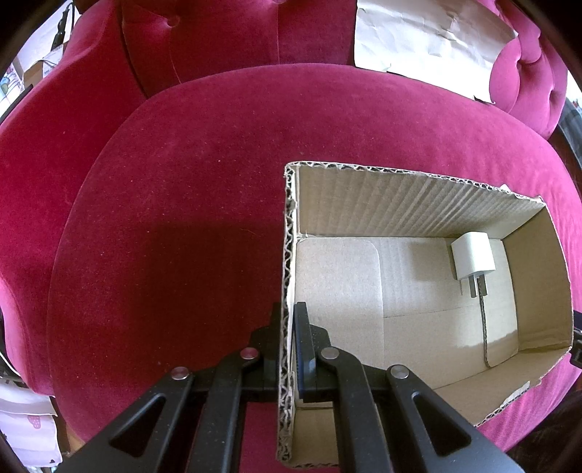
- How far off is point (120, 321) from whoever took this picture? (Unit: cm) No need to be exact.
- Approx. 13cm.
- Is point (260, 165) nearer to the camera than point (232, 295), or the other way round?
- Point (232, 295).
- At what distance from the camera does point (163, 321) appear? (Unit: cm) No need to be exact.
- Approx. 13cm.
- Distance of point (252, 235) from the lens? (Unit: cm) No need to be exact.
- Approx. 15cm.
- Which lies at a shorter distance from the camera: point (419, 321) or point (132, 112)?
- Point (419, 321).
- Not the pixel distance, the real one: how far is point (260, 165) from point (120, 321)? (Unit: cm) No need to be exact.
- Approx. 17cm.
